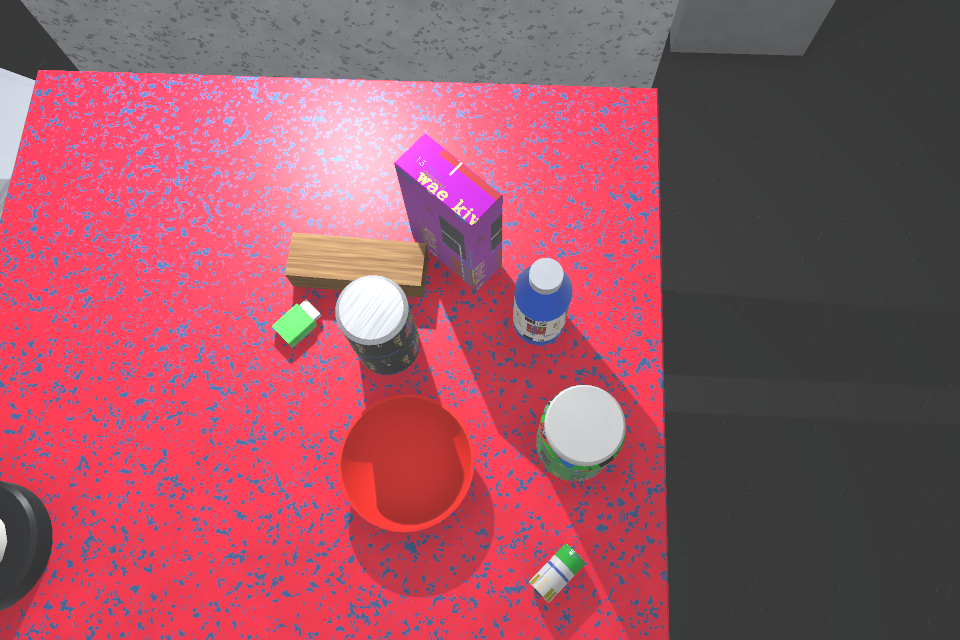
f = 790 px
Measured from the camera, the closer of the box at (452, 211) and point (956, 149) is the box at (452, 211).
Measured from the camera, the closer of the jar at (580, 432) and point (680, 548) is the jar at (580, 432).
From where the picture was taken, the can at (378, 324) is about 0.71 metres away.
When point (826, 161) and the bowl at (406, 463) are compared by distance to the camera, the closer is the bowl at (406, 463).
